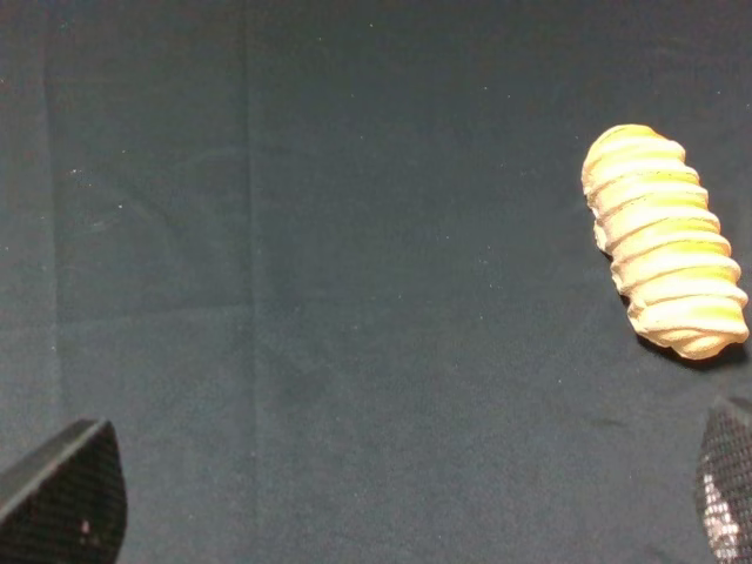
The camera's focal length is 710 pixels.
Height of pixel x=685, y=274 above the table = 0.036 metres.
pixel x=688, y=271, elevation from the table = 0.037 metres.
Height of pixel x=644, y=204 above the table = 0.037 metres.
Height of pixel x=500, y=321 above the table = 0.000 metres.
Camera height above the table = 0.341 metres.
